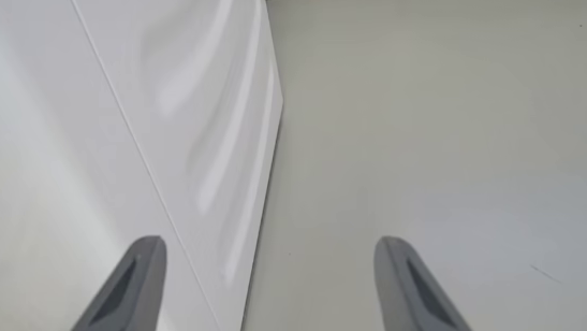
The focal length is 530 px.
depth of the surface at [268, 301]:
52 cm
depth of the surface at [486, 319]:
47 cm
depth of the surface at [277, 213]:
59 cm
